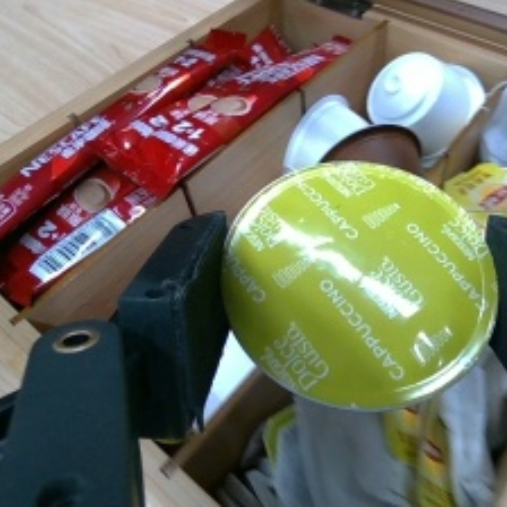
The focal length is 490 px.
Not the length, the width: how wide is the glazed lid at (358, 284)?
(A) 0.080 m
(B) 0.047 m
(C) 0.237 m
(D) 0.138 m
(B) 0.047 m
What's the distance to the glazed lid at (358, 284) from the camera position?
(A) 0.382 m
(B) 0.137 m
(C) 0.229 m
(D) 0.082 m
(D) 0.082 m
